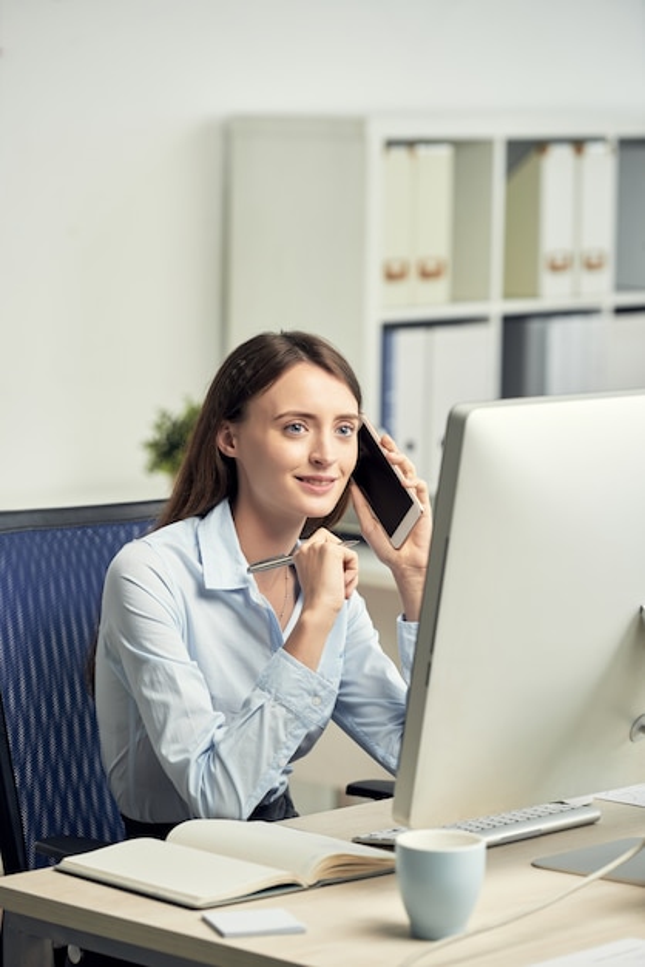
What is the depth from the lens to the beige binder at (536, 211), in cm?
601.7
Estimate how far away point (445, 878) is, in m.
1.944
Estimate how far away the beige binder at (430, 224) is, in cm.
559.5
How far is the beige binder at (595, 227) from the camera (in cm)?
611.6
